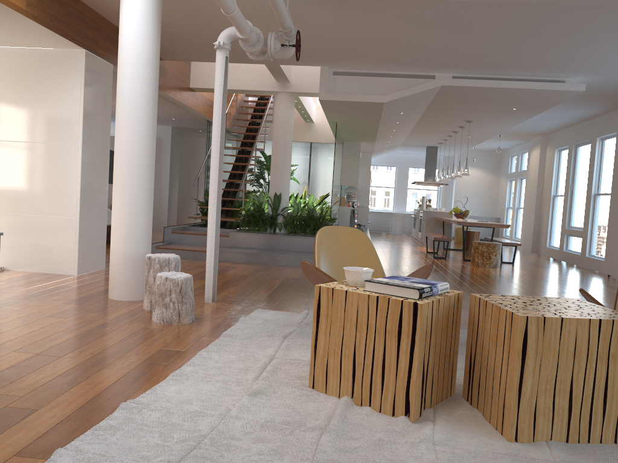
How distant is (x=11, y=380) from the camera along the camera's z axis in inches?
97.6

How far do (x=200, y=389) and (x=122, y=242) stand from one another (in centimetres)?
222

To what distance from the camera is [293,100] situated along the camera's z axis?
8.44 meters

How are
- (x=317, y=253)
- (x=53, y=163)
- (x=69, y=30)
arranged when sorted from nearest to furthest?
(x=317, y=253) → (x=69, y=30) → (x=53, y=163)

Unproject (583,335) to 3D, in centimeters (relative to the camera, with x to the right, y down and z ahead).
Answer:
(110, 42, 214)

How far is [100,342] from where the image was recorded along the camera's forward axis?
3183mm

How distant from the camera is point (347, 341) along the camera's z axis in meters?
2.45

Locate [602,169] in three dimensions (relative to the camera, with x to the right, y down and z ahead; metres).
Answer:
(5.20, -1.10, 9.50)

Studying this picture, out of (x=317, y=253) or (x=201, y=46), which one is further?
(x=201, y=46)

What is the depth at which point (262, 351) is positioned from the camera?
10.4ft

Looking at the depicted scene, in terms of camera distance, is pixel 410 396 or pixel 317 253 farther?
pixel 317 253

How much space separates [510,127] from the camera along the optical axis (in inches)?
401

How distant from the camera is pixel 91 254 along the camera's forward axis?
5.73 metres

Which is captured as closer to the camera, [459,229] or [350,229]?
[350,229]

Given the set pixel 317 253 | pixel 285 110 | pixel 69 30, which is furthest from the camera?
pixel 285 110

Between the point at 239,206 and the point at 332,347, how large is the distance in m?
7.09

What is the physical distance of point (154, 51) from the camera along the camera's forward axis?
14.3 ft

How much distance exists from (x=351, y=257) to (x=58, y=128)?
11.2 ft

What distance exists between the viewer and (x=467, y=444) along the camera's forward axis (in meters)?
2.09

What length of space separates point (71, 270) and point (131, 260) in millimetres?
1468

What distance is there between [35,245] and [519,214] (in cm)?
1201

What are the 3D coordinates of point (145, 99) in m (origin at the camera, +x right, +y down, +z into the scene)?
(-1.33, -1.07, 4.33)

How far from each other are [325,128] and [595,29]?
7843 mm
